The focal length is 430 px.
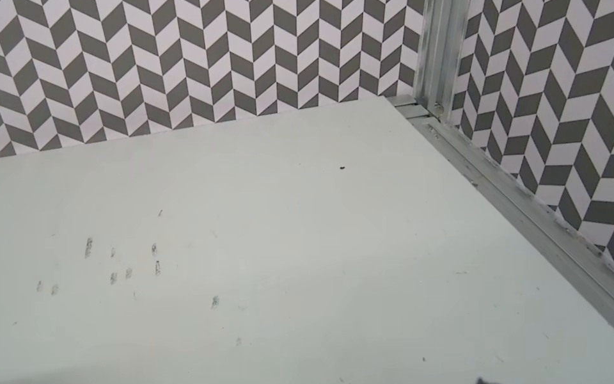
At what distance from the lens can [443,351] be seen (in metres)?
0.265

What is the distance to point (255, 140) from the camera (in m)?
0.424

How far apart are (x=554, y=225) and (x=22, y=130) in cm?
50.7

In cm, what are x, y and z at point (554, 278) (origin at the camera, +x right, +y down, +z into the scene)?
(15.3, 4.9, 32.3)

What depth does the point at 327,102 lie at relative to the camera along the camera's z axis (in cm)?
52.7

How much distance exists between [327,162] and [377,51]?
7.17 inches

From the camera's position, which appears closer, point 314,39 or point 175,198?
point 175,198

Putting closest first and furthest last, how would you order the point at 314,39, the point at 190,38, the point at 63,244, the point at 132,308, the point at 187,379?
1. the point at 187,379
2. the point at 132,308
3. the point at 63,244
4. the point at 190,38
5. the point at 314,39

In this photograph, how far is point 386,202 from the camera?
36.7 cm

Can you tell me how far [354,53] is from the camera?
20.01 inches

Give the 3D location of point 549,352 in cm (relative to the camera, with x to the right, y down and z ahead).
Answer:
(12.6, 7.9, 27.5)

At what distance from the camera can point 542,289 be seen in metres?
0.314

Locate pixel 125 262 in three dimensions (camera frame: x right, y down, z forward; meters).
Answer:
(-0.129, 0.047, 0.290)

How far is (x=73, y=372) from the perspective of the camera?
224 millimetres

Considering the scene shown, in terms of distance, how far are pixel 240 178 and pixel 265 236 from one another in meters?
0.072

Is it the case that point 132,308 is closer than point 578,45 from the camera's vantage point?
Yes

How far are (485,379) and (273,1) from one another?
1.172 feet

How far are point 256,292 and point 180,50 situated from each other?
272mm

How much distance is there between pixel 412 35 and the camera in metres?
0.520

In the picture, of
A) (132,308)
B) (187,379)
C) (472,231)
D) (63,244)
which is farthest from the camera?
(472,231)

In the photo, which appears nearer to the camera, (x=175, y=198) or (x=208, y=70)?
(x=175, y=198)

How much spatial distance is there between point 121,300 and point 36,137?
265mm

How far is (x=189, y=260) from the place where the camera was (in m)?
0.298
